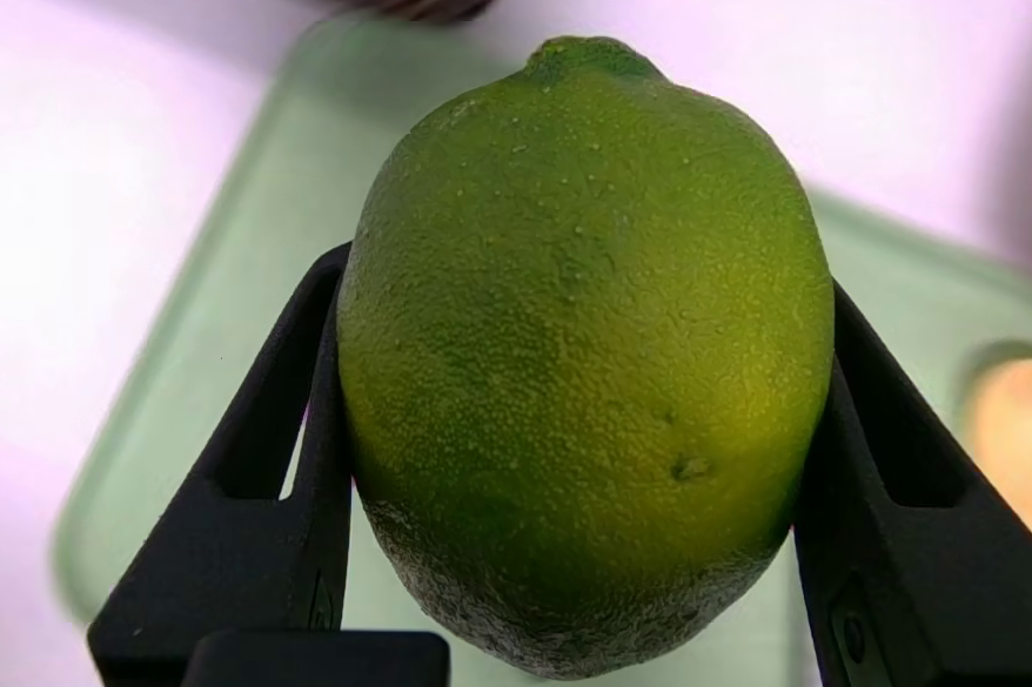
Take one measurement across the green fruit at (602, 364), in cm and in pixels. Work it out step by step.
Actual size ~ 5.7 cm
Endpoints: (340, 291), (814, 424)
Size in pixels = sqrt((814 - 340)**2 + (424 - 291)**2) = 492 px
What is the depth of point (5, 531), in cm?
30.9
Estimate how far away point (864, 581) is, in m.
0.079
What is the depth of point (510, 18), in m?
0.312
